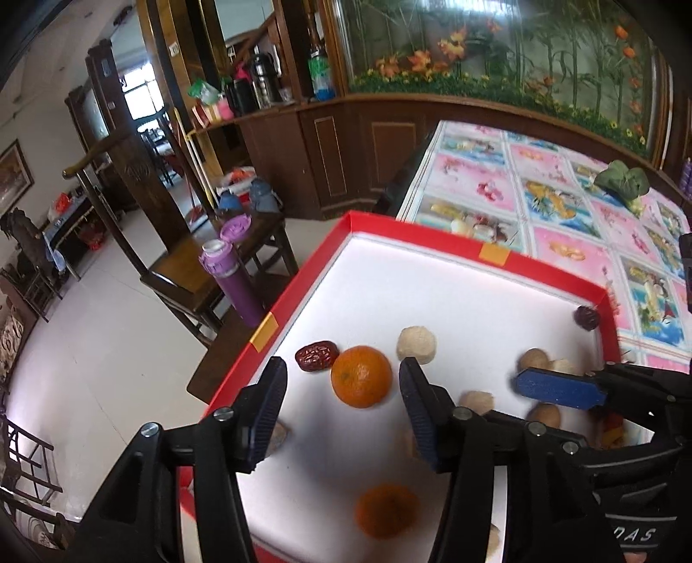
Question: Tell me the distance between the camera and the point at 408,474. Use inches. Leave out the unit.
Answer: 4.8

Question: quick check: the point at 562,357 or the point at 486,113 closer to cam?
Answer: point at 562,357

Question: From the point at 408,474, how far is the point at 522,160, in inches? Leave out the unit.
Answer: 21.1

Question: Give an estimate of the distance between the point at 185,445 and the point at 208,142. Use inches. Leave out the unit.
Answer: 80.3

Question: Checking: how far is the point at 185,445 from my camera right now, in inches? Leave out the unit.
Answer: 2.5

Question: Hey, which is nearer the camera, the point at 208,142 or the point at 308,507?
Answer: point at 308,507

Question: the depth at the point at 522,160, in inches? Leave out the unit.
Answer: 14.9

